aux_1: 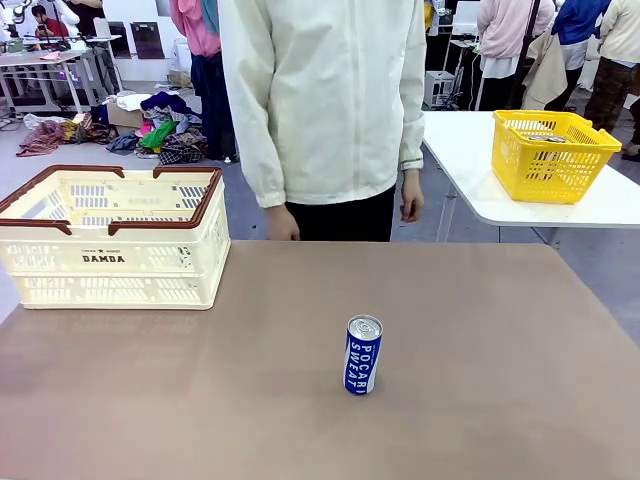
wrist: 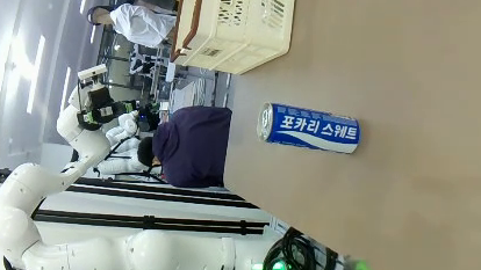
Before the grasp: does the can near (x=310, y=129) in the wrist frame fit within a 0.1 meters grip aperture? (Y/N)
Y
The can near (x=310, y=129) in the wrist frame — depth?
about 0.538 meters
